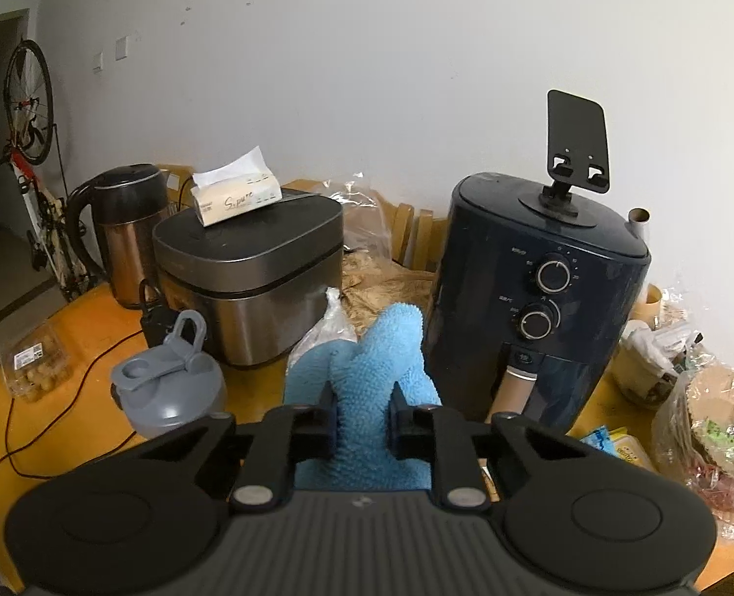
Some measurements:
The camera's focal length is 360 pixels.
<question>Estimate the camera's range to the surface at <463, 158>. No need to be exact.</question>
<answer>Somewhere near 72 centimetres.</answer>
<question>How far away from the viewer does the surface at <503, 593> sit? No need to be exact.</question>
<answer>It's 3 centimetres away.</answer>
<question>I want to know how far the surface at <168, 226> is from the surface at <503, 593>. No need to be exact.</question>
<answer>I'd say 57 centimetres.</answer>
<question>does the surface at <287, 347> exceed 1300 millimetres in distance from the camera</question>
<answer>No</answer>
